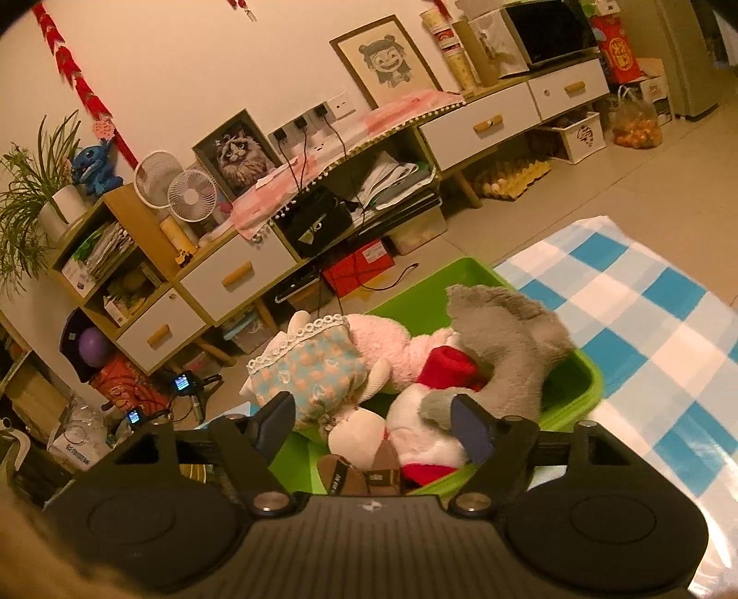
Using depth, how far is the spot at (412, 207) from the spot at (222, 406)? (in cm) 93.9 centimeters.
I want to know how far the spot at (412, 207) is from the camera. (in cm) 108.8 centimeters.
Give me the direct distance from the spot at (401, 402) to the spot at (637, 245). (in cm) 32.2 centimeters.
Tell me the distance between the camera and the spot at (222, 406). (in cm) 110.0 centimeters.
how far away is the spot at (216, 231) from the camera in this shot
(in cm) 111.1 centimeters.
